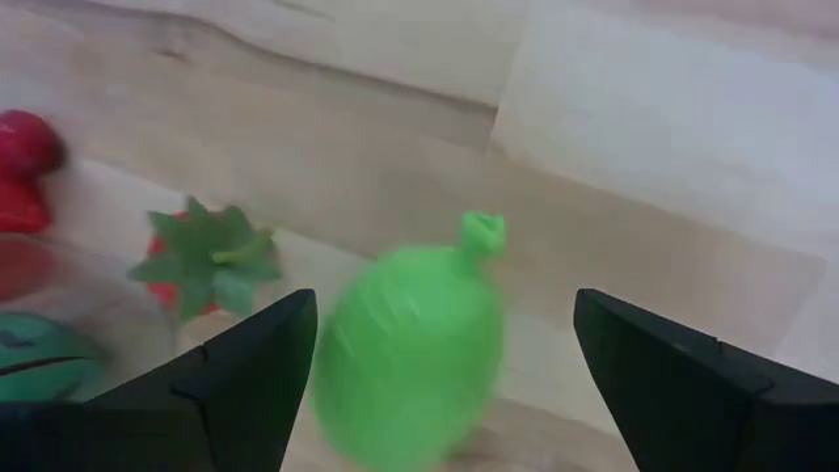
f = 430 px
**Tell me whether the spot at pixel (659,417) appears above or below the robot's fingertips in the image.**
In the image, the spot at pixel (659,417) is below the robot's fingertips.

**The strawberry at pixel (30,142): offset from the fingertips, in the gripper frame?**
Shift 142 mm left, 34 mm up and 49 mm forward.

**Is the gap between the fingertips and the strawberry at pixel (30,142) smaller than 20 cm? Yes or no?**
Yes

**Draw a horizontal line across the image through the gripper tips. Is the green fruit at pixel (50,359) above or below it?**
In the image, the green fruit at pixel (50,359) is below the gripper tips.

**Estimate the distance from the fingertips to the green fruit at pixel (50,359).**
Distance is 147 mm.

